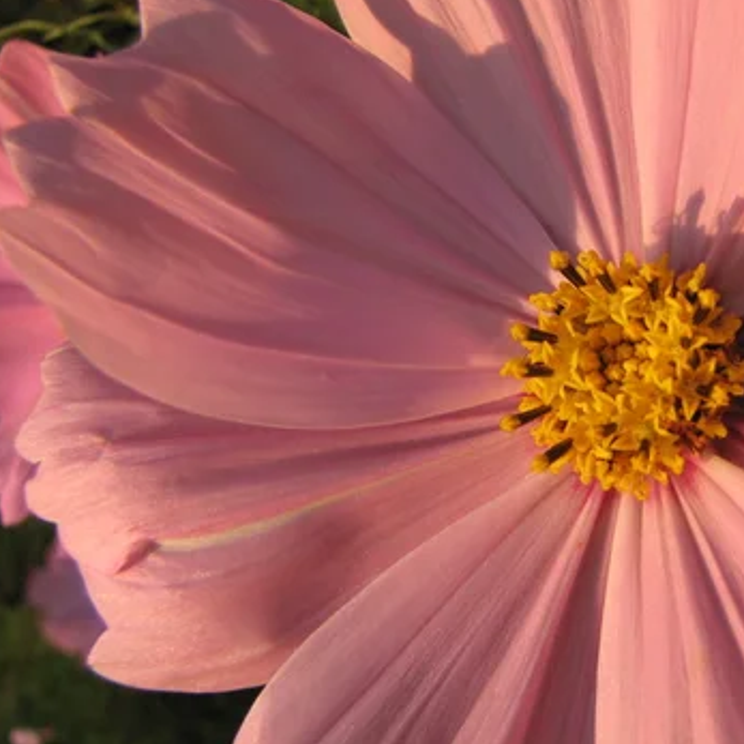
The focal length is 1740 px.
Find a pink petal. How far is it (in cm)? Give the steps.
Position in the image: (271, 224)
Opposite edges: (31, 125), (507, 344)
Apparent size = √((507 - 31)² + (344 - 125)²) = 524 px
Actual size ≈ 3.0 cm
Depth = focal length · actual size / apparent size = 1740 · 3.0 / 524 = 10.0 cm
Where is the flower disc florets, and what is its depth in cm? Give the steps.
Position in the image: (627, 369)
Opposite edges: (577, 472), (674, 273)
Apparent size = √((674 - 577)² + (472 - 273)²) = 221 px
Actual size ≈ 1.3 cm
Depth = focal length · actual size / apparent size = 1740 · 1.3 / 221 = 10.2 cm
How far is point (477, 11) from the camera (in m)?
0.10
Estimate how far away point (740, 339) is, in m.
0.11
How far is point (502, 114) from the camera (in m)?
0.11
